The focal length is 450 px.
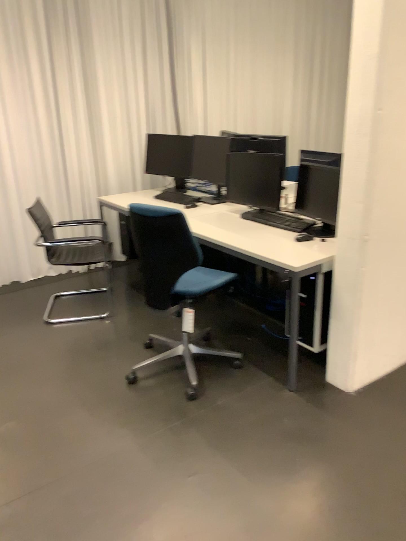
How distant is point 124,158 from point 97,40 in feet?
3.41

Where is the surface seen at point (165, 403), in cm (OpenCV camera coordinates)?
(-20, 74, 238)

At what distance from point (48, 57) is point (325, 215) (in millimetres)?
2657

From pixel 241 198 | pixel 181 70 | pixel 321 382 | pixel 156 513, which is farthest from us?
pixel 181 70

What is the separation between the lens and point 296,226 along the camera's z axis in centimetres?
287

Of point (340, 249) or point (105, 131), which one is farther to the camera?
point (105, 131)

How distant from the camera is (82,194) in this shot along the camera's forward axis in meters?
4.17

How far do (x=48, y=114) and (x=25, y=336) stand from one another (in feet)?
6.26

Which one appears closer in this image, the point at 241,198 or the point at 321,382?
the point at 321,382

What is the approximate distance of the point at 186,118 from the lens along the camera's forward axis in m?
4.56

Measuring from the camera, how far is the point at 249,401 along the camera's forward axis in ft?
7.84

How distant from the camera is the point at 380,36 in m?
1.86

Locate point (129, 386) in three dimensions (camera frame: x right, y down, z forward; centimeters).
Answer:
(-41, 69, 252)

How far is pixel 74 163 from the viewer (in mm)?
4047

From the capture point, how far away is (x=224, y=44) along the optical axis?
453 centimetres

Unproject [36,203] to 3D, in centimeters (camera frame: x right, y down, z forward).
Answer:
(-119, -44, 320)

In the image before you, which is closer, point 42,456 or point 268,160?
point 42,456

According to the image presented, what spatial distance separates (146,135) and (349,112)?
263cm

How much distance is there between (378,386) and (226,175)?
6.17 ft

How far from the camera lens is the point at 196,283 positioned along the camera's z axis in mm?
2451

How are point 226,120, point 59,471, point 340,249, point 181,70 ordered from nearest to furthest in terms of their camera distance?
point 59,471 → point 340,249 → point 181,70 → point 226,120

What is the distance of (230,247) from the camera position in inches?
104

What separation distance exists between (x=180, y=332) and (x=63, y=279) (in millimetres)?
1610
